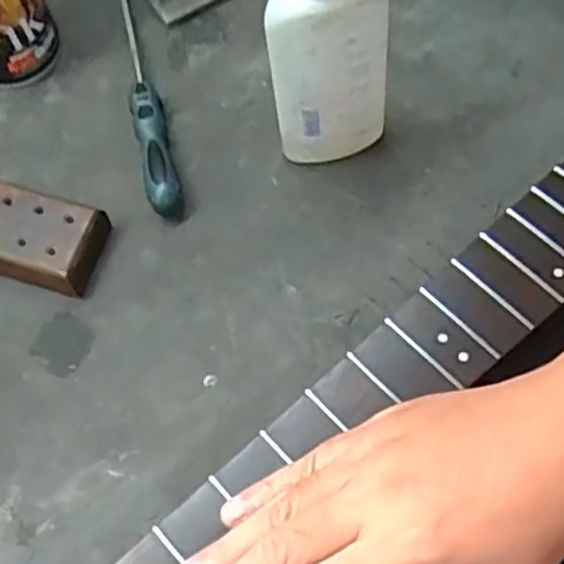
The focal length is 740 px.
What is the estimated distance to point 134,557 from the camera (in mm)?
324

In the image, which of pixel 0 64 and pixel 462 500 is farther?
pixel 0 64

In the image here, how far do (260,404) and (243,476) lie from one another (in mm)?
65

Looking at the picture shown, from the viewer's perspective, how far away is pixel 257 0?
0.527m

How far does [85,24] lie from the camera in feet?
1.766

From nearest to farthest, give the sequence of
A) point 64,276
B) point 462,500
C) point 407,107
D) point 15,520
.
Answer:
point 462,500 → point 15,520 → point 64,276 → point 407,107

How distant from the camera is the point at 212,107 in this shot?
496 millimetres

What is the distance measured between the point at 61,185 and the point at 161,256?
9.0 centimetres

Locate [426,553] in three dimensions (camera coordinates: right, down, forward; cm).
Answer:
(5.5, 10.4, 27.1)

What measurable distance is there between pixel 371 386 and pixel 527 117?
0.217 metres

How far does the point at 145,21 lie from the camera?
53.8 cm

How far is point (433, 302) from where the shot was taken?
0.379 m

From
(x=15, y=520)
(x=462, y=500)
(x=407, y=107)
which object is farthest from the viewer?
(x=407, y=107)

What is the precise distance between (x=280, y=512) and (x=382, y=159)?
0.798ft

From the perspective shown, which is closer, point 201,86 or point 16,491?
point 16,491

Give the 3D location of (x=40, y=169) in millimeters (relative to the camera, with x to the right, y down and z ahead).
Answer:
(-153, -69, 492)

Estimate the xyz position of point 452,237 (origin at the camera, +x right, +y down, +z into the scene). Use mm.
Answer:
(100, -24, 440)

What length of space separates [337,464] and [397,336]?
0.086 m

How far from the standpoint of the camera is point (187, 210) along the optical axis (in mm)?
462

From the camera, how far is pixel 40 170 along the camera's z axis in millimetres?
491

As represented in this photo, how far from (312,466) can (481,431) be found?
0.249 ft

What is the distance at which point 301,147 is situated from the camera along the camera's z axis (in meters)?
0.456
